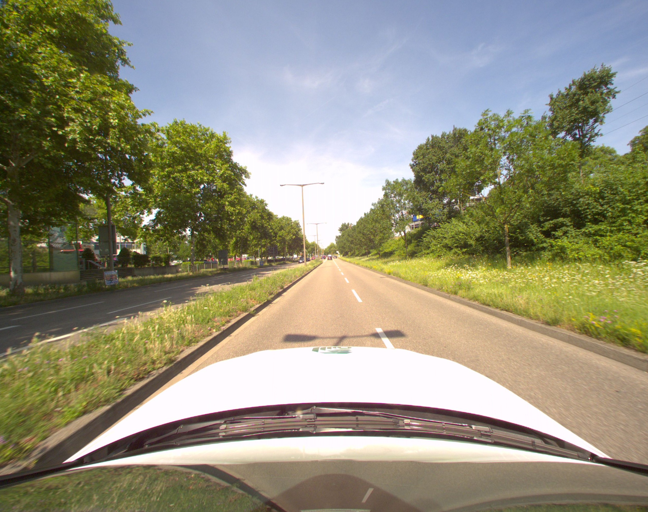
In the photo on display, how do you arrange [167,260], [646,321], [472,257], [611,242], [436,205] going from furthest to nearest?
1. [167,260]
2. [436,205]
3. [472,257]
4. [611,242]
5. [646,321]

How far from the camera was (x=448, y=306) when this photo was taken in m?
6.99

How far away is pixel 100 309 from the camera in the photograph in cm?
839

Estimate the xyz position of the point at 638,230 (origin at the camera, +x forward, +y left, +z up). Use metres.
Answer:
(9.39, -11.99, 0.92)

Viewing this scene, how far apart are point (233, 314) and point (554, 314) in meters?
6.57

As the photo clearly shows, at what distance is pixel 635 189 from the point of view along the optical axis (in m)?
9.75

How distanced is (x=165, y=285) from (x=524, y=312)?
66.0 feet

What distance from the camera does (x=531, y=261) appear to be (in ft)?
41.0

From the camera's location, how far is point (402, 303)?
7524 mm

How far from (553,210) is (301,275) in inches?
589

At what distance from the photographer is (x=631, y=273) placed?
661 cm

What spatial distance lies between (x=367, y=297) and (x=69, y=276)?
94.4 feet

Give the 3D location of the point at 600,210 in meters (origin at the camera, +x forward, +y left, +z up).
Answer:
(10.97, -12.30, 1.96)

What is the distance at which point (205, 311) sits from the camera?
17.6 ft

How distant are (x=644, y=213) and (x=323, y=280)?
47.5 feet

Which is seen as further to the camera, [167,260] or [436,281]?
[167,260]

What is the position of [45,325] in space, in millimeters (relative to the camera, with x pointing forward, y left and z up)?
(6238, 7283, -1805)

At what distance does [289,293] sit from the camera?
10.0 m

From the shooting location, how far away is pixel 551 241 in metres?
12.9

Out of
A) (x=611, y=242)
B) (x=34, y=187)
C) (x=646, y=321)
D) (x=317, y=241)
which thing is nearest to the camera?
(x=646, y=321)

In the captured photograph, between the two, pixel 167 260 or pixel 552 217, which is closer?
pixel 552 217

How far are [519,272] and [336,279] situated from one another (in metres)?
9.55

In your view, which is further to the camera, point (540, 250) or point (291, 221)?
point (291, 221)
